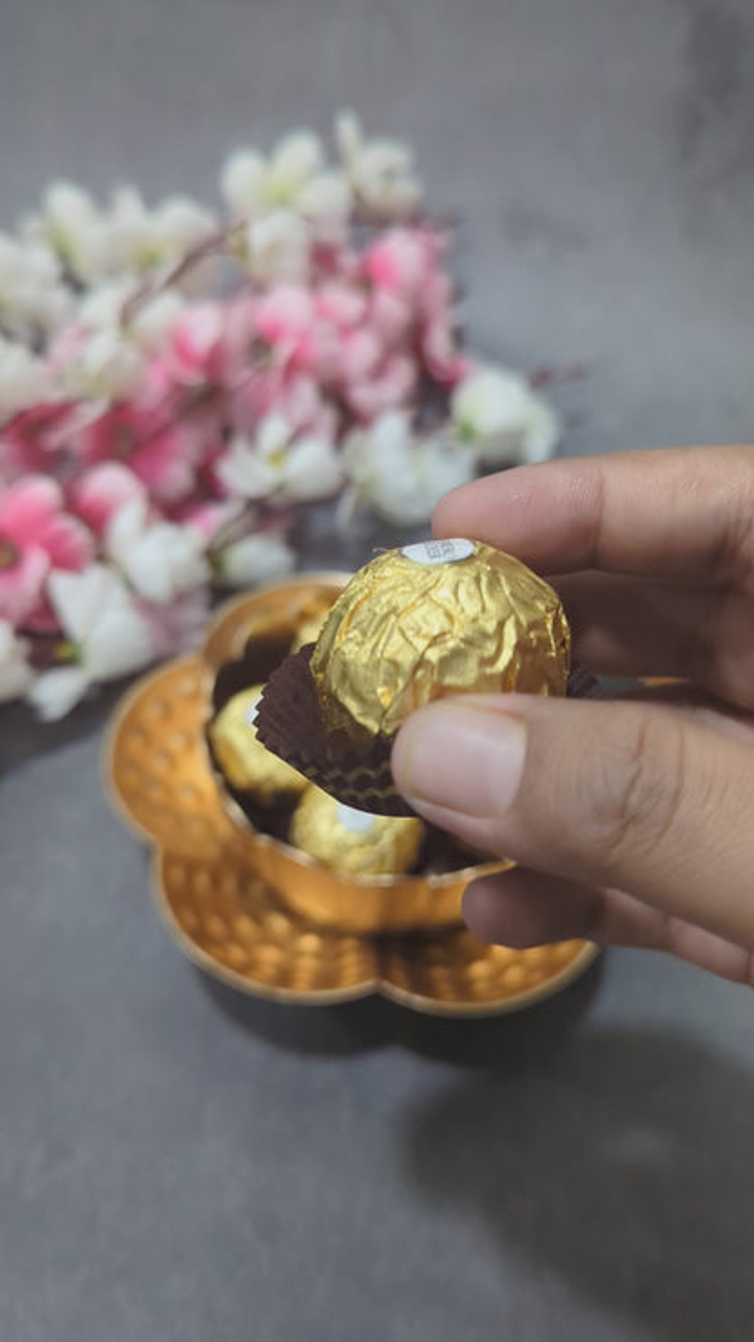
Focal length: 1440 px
| the brown paper cup liner at 339,757 distance from viewpoint (cm) | 18.8 |
| est. length of the brown paper cup liner at 339,757 (cm) | 4.5 |
| the gold foil wrapped chocolate at 435,635 long side (cm) | 3.2 |
| 3D distance between the gold foil wrapped chocolate at 435,635 and the brown paper cup liner at 339,757 (cm) | 2.2 |
